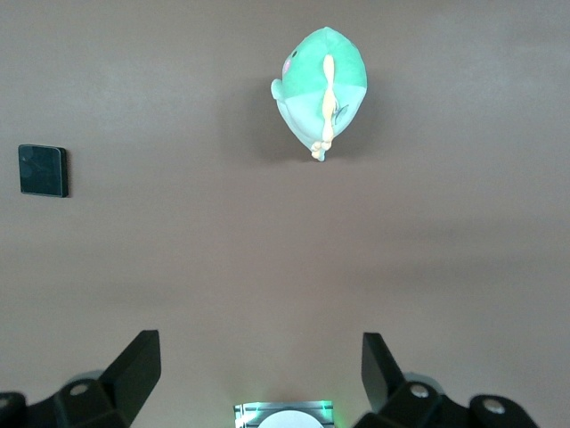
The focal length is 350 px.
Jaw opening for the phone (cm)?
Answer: about 7.8 centimetres
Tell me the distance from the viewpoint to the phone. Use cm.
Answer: about 57.8 centimetres
